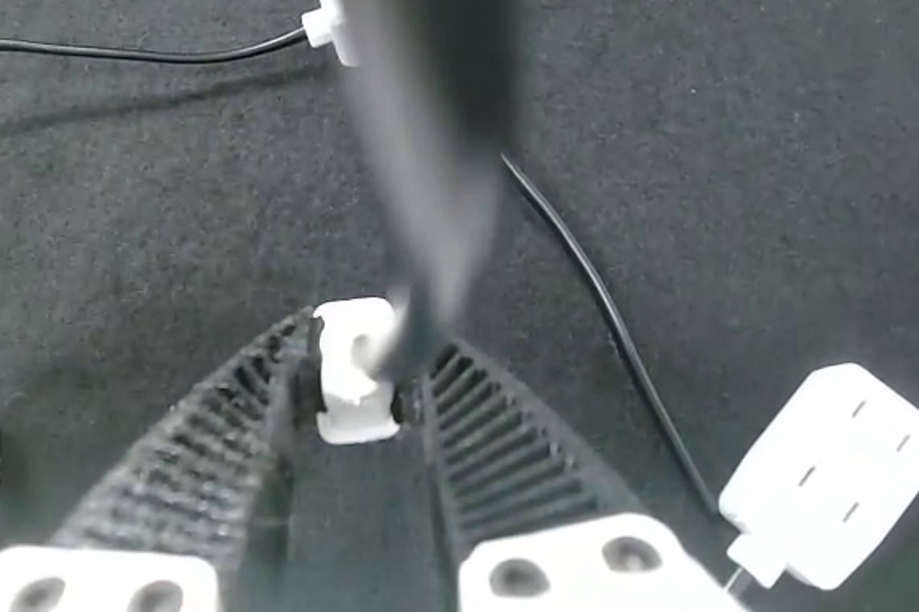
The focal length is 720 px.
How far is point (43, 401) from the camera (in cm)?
20.8
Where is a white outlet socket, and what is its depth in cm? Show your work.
Pixel: (836, 468)
Edges: (755, 575), (894, 392)
Span in pixels = sqrt((894 - 755)^2 + (575 - 392)^2) = 230 px
Actual span ≈ 5.5 cm
Distance = focal length * actual span / span in pixels = 720 * 5.5 / 230 = 17.2 cm
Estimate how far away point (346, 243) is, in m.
0.221
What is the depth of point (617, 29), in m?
0.245
